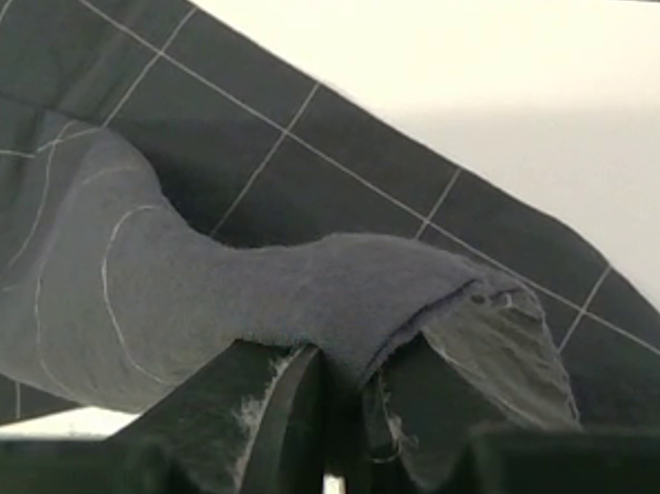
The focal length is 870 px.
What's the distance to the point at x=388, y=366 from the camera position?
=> 9.8 cm from the camera.
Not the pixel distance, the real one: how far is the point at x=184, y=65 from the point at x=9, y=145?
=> The distance is about 10.3 cm.
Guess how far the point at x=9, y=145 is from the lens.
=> It's about 46.7 cm away.
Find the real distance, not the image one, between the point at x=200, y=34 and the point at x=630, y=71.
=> Estimated: 23.2 cm.
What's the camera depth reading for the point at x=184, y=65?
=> About 47.4 cm from the camera.
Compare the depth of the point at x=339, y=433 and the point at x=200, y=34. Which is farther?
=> The point at x=200, y=34 sits farther back.
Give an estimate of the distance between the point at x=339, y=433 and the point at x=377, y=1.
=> Roughly 39.8 cm in a straight line.
